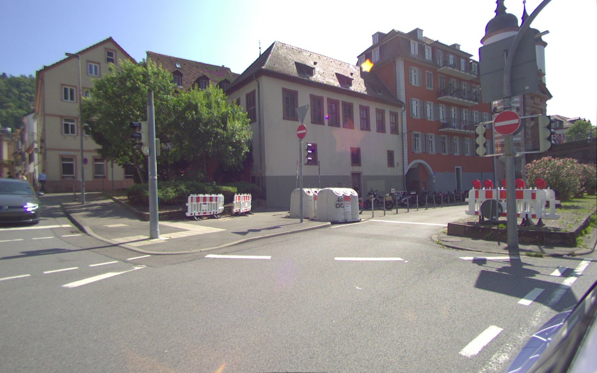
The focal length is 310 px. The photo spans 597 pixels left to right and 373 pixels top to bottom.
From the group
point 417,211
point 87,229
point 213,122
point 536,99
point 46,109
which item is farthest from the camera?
point 536,99

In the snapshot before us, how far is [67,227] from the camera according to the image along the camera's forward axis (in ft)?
34.4

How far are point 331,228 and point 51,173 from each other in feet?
87.3

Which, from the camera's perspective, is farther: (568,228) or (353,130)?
(353,130)

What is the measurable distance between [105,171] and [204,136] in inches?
669

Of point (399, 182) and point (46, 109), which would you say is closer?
point (46, 109)

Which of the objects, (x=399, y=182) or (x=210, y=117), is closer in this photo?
(x=210, y=117)

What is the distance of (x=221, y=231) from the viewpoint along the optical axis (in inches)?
393

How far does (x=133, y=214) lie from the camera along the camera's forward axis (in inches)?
524

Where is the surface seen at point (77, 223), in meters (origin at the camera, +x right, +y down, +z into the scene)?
(-7.60, 1.38, 10.82)

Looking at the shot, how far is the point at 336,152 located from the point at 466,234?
58.2 ft

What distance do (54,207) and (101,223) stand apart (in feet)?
21.3

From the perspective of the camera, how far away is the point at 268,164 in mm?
22281

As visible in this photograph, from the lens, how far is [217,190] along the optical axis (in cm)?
1619

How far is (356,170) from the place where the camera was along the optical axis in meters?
28.3

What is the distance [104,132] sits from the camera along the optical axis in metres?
16.8

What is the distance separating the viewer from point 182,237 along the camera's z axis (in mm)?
8710

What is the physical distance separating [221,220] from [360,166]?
717 inches

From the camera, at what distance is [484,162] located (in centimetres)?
4224

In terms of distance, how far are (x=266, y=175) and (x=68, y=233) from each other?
1376 centimetres

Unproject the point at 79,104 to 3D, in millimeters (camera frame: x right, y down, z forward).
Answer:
(-10690, -3746, 15336)

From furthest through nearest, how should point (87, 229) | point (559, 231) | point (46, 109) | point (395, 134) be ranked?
1. point (395, 134)
2. point (46, 109)
3. point (87, 229)
4. point (559, 231)

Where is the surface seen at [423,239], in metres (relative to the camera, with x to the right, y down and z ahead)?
(3.86, 1.63, 9.28)
